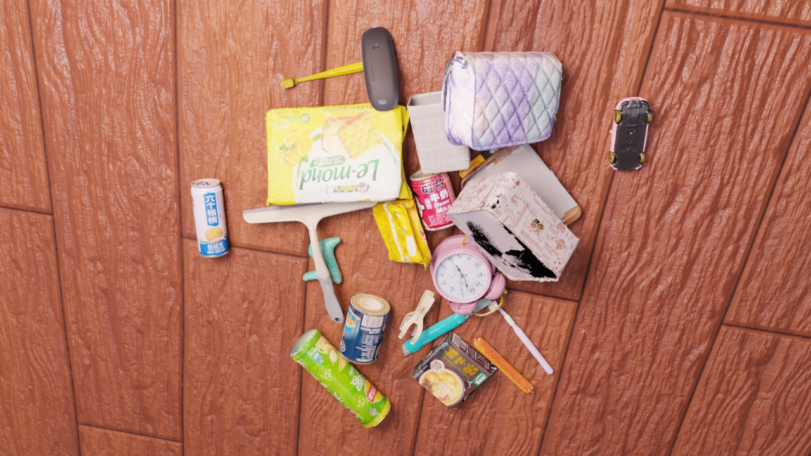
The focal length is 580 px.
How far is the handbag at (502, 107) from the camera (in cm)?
85.1
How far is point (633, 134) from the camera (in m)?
0.900
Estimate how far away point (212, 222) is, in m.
1.014
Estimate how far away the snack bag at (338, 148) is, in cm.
94.7
